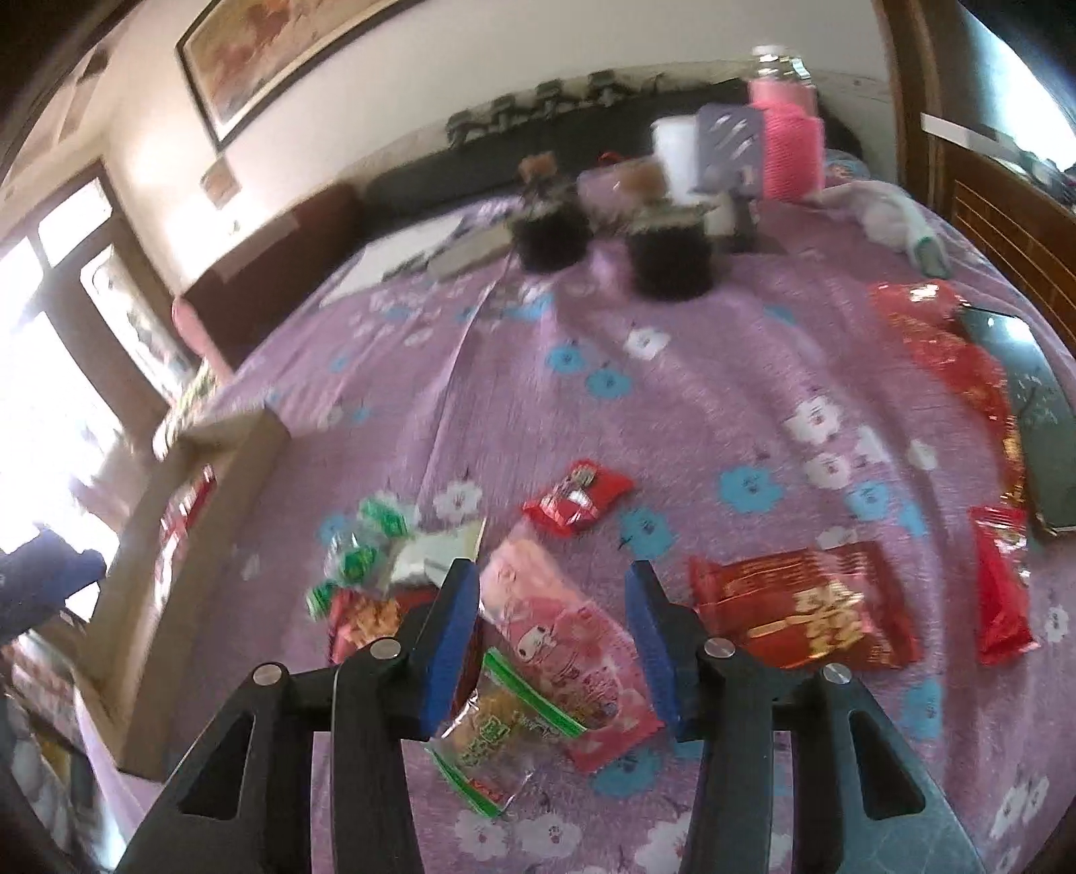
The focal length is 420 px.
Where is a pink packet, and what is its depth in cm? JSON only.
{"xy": [571, 645], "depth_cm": 12.2}
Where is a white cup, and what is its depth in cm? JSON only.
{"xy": [676, 154], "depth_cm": 25.6}
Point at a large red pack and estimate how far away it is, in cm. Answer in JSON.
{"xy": [801, 605], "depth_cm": 10.4}
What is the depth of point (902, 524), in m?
0.116
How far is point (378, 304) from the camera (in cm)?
41.5
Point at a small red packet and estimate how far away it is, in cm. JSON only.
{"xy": [578, 498], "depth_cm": 16.4}
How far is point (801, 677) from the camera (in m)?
0.065
